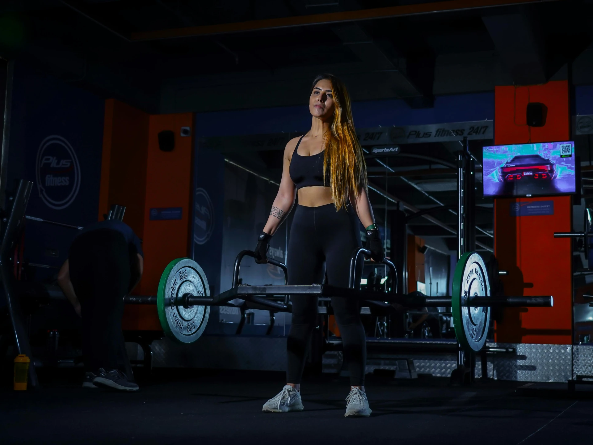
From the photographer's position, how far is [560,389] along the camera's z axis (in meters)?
4.66

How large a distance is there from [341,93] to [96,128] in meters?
5.15

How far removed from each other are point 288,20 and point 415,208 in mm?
3132

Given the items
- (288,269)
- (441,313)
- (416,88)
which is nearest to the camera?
(288,269)

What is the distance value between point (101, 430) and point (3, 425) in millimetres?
415

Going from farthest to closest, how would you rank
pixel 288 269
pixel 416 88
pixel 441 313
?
1. pixel 416 88
2. pixel 441 313
3. pixel 288 269

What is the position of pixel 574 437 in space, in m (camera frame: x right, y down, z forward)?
(0.97, 0.75, 2.43)

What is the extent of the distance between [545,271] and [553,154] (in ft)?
3.64

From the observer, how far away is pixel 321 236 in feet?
9.94

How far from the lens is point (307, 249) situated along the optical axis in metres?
3.04

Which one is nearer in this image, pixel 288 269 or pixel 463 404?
pixel 288 269

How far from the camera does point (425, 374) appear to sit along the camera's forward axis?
652 centimetres

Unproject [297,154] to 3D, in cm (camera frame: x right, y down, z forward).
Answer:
(0, -31, 318)

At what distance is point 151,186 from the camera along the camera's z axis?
8.20 meters

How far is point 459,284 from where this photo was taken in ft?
11.4

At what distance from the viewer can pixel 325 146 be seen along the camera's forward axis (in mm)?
3099

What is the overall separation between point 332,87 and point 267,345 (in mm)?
4228

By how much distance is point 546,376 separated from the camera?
6290mm

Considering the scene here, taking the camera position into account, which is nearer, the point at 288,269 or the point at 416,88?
the point at 288,269

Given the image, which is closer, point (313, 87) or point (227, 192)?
point (313, 87)

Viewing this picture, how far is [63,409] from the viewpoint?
320 cm

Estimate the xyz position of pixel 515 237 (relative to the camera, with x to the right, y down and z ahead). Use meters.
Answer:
(2.13, 0.15, 6.79)

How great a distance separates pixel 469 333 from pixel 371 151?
4.15 metres
